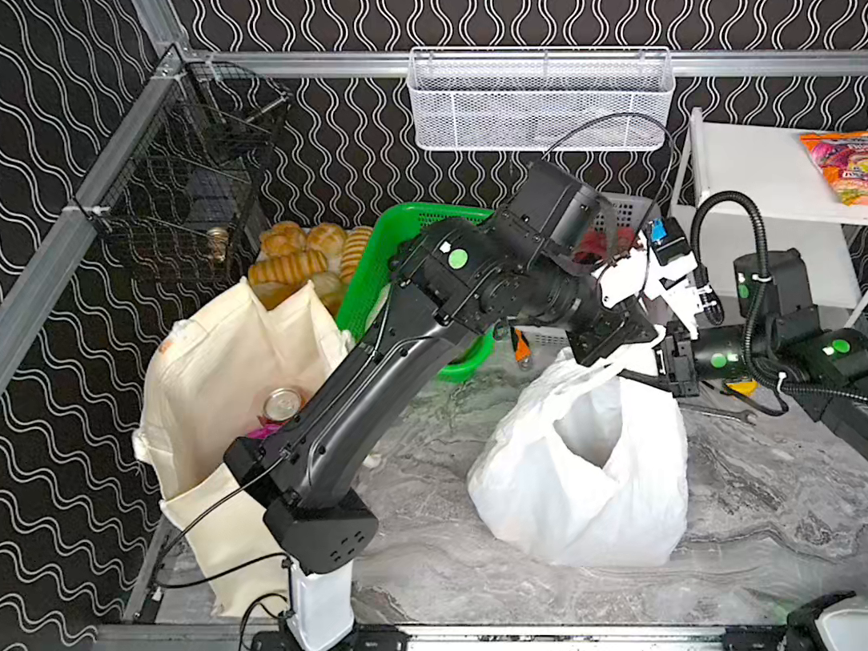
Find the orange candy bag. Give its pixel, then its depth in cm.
(864, 168), 81.2 cm
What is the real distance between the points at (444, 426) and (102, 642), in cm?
52.7
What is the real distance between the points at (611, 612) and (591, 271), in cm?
50.0
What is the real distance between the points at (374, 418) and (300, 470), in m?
0.06
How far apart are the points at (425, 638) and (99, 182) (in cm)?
72.0
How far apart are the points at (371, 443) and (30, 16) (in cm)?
64.0
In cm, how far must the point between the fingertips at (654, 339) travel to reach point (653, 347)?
2.1
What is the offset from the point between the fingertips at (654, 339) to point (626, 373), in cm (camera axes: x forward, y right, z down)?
5.4, -2.0, 4.2
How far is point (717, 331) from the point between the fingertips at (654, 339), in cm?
7.3
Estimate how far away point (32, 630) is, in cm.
67.0
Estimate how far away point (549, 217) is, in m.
0.47
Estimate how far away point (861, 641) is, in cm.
60.1
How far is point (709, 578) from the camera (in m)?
0.83
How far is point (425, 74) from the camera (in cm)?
93.7
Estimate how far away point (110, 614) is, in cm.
80.8
